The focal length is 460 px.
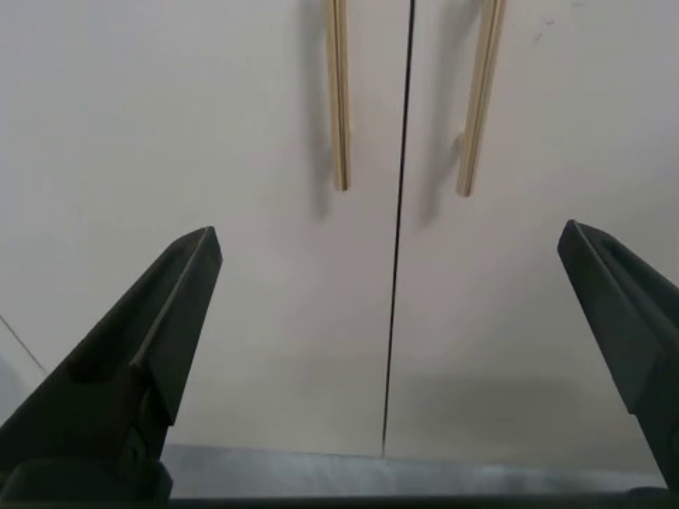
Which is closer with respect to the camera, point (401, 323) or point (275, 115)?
point (275, 115)

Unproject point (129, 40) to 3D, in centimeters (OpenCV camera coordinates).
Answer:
(-11.3, -11.6, 25.1)

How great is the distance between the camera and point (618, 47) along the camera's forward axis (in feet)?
0.761

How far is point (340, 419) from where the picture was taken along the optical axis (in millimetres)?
541

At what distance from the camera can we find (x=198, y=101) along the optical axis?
27.3 cm

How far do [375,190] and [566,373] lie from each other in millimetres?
290

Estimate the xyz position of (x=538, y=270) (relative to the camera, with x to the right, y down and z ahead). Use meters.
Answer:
(0.153, 0.012, 0.346)

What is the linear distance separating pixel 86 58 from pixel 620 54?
290 millimetres

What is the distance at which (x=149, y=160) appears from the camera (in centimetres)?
30.3

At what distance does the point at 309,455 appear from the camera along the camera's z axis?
0.623 m

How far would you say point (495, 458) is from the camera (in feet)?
1.949

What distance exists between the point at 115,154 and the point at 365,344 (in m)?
0.259

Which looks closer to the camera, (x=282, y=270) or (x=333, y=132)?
(x=333, y=132)

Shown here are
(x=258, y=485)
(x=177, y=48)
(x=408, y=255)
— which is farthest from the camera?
(x=258, y=485)

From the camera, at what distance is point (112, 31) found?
0.249 metres

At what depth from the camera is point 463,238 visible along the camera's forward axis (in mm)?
330

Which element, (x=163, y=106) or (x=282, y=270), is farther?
(x=282, y=270)

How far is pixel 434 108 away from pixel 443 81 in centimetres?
1.6

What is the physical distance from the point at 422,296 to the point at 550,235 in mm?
110

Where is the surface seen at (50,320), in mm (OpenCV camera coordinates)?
(-270, 61, 434)

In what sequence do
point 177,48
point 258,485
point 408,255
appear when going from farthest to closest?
point 258,485 → point 408,255 → point 177,48

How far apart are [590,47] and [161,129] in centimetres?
24.9

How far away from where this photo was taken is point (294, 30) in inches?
9.53
